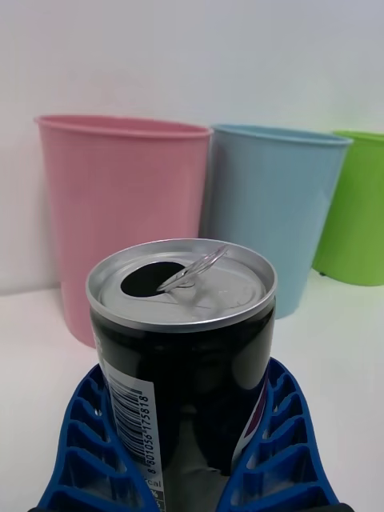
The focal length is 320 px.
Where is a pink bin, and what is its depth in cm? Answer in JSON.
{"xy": [102, 187], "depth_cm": 25.4}
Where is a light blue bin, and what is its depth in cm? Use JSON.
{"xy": [280, 196], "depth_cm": 33.2}
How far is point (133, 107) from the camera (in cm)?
37.9
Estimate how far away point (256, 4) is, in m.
0.389
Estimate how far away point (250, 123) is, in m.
0.454
